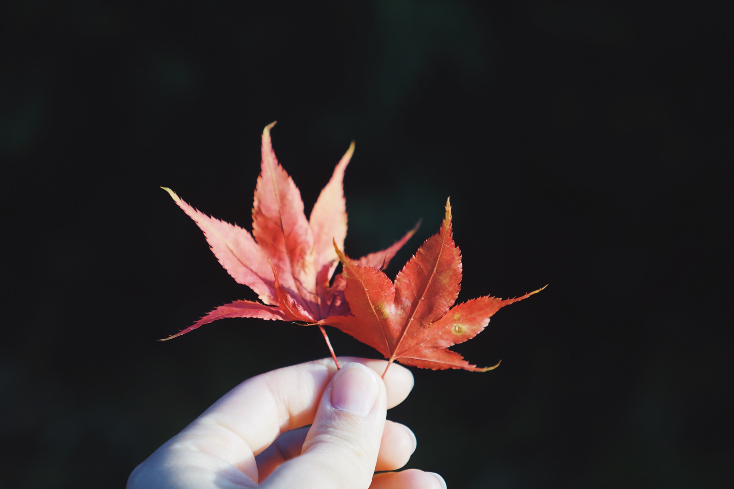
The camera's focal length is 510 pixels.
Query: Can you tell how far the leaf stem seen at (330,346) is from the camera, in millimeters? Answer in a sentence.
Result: The depth is 138 mm.
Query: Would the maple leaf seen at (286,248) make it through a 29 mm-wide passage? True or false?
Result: False.
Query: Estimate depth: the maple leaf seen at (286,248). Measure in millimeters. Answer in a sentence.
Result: The camera is 143 mm from the maple leaf seen at (286,248).
